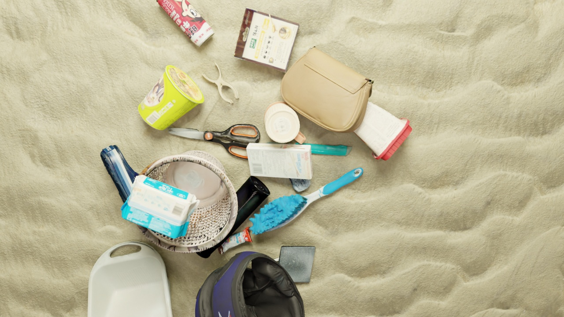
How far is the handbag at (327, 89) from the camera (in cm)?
92.3
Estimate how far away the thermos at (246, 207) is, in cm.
103.7
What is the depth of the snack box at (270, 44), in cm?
92.5
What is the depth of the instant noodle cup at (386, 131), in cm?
97.1
